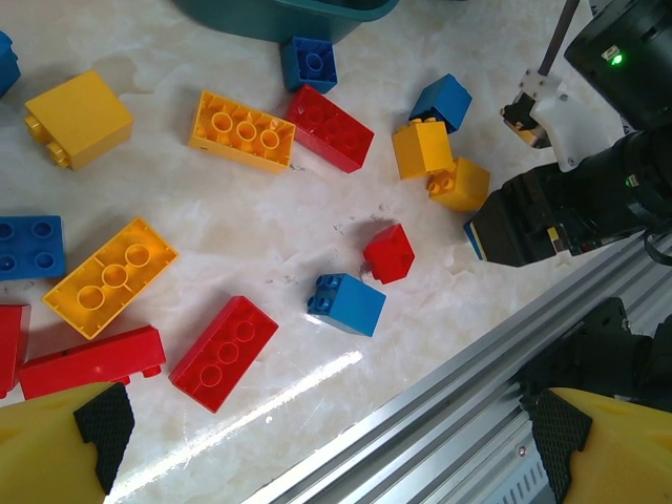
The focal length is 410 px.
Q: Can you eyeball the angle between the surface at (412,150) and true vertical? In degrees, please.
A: 0
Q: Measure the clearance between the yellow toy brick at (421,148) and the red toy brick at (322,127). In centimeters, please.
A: 3.7
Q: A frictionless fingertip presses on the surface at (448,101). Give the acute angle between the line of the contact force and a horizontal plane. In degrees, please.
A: 89
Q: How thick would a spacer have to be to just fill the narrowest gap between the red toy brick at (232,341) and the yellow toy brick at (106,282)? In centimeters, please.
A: 4.1
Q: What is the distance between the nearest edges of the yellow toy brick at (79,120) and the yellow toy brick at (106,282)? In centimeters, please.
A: 3.9
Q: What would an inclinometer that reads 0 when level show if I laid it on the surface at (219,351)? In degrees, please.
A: 2
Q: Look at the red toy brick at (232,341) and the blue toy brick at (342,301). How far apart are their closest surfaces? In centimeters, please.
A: 3.1
